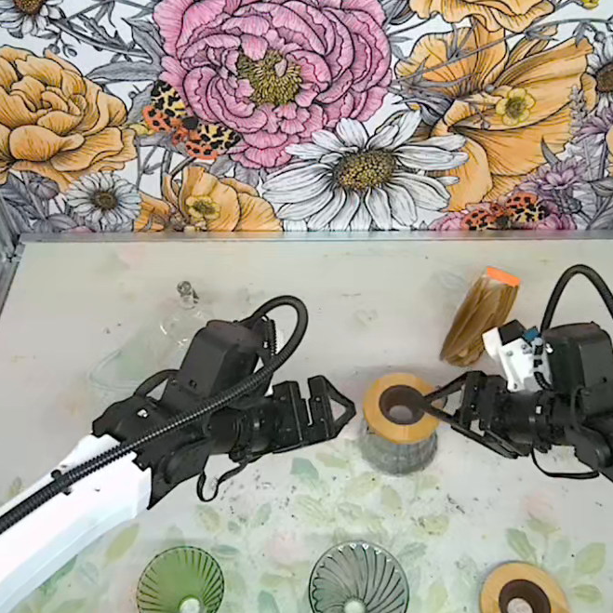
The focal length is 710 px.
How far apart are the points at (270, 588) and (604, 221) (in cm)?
87.2
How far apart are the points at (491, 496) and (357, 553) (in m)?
0.23
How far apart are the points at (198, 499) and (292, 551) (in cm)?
28.3
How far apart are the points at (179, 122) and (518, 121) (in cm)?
53.4
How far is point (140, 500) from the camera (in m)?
0.55
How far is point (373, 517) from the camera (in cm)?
91.5
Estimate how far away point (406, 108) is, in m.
1.09
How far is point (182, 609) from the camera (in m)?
0.84
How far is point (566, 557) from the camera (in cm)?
88.4
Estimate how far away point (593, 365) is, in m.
0.69
